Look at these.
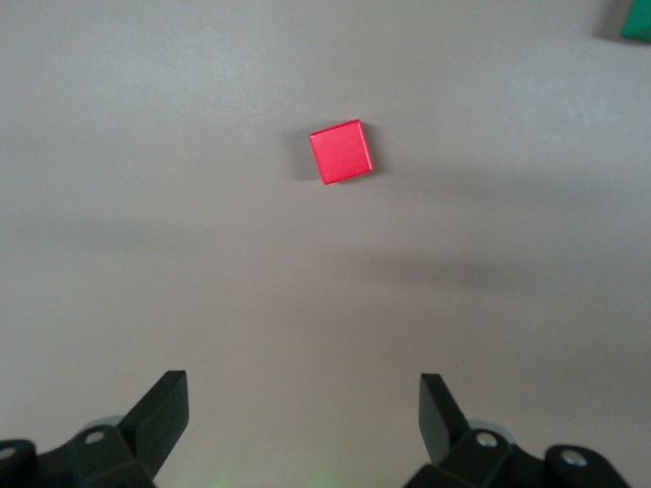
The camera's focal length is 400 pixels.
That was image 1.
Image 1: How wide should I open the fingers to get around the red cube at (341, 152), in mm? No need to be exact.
52 mm
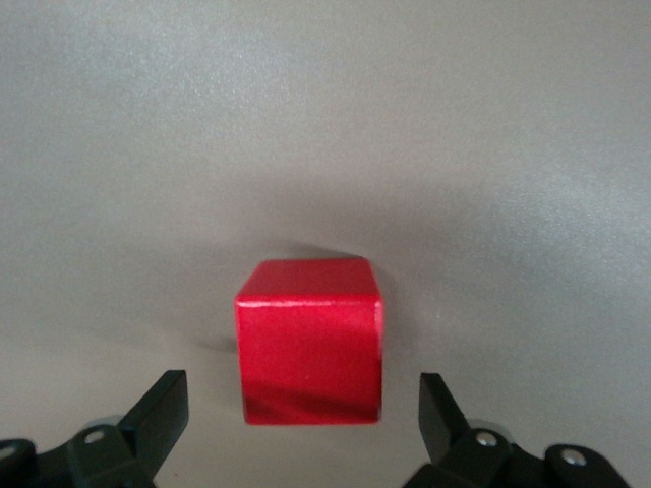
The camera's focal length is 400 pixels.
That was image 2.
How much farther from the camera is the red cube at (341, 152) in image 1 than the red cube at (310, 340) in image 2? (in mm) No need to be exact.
240 mm
